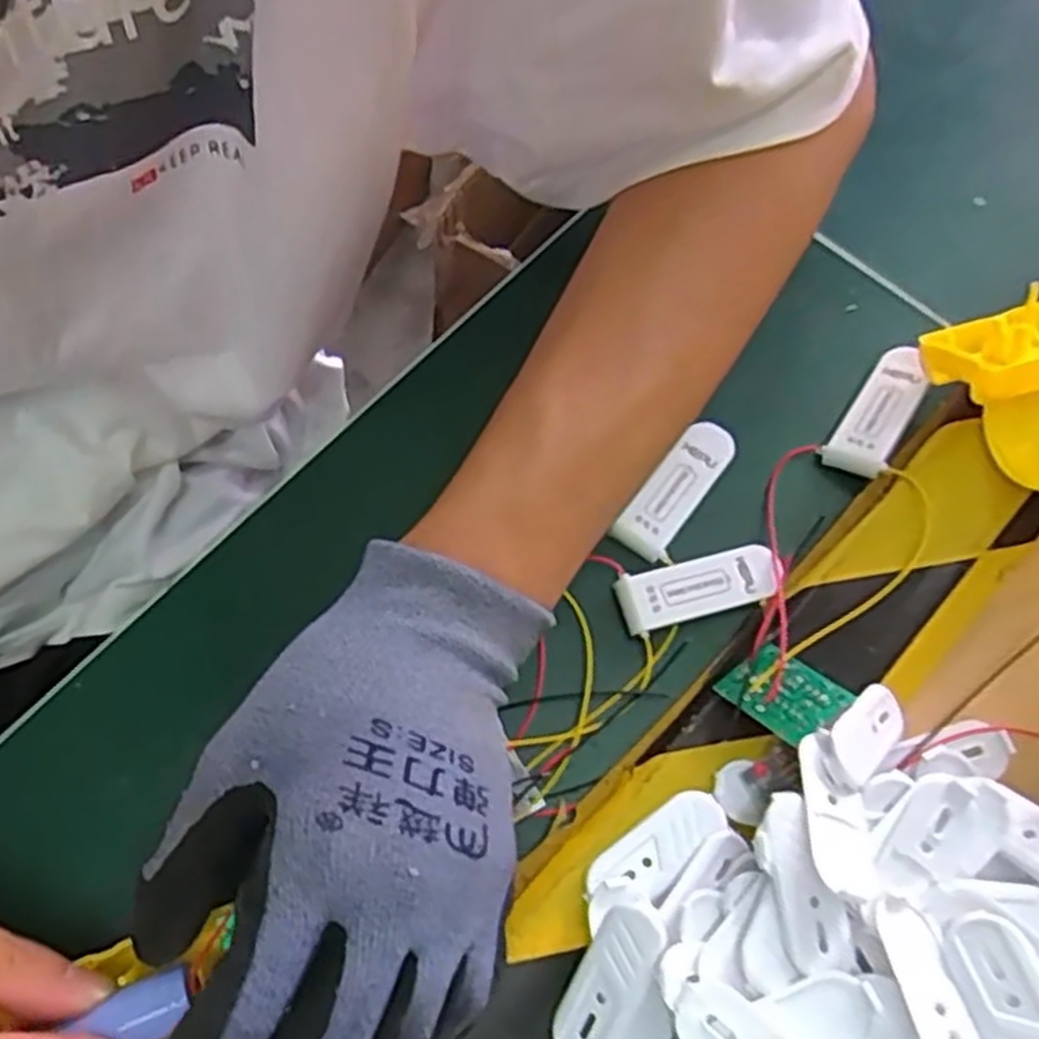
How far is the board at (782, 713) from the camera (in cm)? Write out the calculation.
Opposite edges: (738, 664), (830, 725)
Physical span: about 3.5 cm
Span in pixels = sqrt((830 - 738)^2 + (725 - 664)^2) = 110 px
Focal length: about 890 px
Distance = focal length * physical span / span in pixels = 890 * 3.5 / 110 = 28.3 cm
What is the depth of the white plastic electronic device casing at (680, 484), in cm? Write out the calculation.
Opposite edges: (720, 426), (632, 552)
Physical span: about 5.7 cm
Span in pixels = sqrt((720 - 632)^2 + (552 - 426)^2) = 154 px
Distance = focal length * physical span / span in pixels = 890 * 5.7 / 154 = 32.9 cm
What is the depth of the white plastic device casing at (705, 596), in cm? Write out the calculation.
Opposite edges: (620, 609), (777, 564)
Physical span: about 5.7 cm
Span in pixels = sqrt((777 - 620)^2 + (609 - 564)^2) = 163 px
Distance = focal length * physical span / span in pixels = 890 * 5.7 / 163 = 31.1 cm
